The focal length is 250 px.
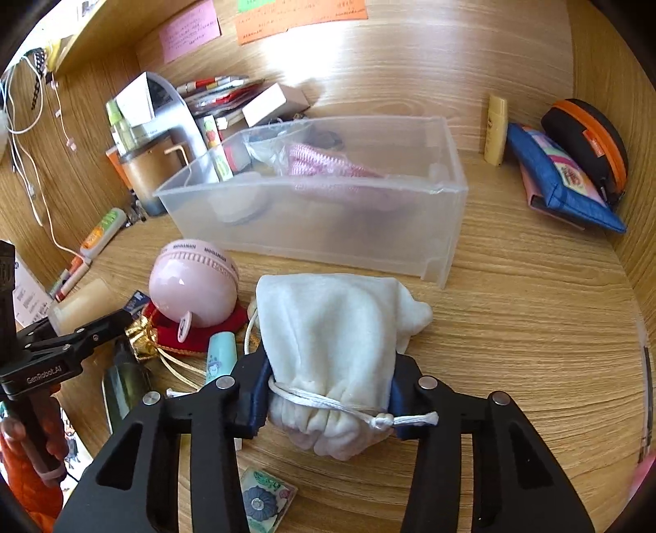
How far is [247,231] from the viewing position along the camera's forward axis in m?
0.196

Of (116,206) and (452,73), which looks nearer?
(452,73)

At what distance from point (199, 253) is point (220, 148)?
19.9 cm

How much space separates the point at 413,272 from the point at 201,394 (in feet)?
0.485

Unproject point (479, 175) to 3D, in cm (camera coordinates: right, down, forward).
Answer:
(19.6, -12.2, 25.9)

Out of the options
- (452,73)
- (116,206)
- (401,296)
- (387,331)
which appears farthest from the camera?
(116,206)

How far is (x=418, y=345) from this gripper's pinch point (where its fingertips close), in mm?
56

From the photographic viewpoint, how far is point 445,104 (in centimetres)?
27.4

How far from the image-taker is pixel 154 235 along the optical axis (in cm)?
28.9

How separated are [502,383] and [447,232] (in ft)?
0.309

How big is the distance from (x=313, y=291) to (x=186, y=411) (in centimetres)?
6.7

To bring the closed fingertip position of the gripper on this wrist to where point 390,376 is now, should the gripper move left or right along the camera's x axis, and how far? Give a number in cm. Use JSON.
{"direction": "right", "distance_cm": 2.3}

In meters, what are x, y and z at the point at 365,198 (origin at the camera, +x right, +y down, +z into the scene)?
(0.023, -0.041, 0.134)

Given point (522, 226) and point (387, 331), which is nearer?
point (387, 331)

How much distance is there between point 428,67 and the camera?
0.791 ft

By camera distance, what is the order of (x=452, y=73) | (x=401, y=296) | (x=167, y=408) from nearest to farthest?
(x=167, y=408) → (x=401, y=296) → (x=452, y=73)

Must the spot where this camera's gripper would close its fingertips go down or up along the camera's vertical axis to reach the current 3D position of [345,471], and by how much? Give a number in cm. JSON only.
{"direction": "down", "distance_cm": 6.1}

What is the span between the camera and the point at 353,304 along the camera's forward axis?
9.7 centimetres

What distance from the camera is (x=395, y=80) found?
0.273 m

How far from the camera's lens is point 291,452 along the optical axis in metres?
0.107

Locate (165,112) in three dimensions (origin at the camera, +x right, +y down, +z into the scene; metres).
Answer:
(-0.234, -0.236, 0.263)

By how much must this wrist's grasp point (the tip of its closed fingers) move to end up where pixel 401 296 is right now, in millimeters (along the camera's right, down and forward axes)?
(38, -24, -5)

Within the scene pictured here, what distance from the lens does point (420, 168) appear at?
0.829 ft

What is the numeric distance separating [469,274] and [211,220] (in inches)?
8.32

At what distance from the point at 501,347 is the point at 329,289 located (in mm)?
116

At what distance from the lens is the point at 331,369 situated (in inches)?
3.29

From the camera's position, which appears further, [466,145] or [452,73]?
[466,145]
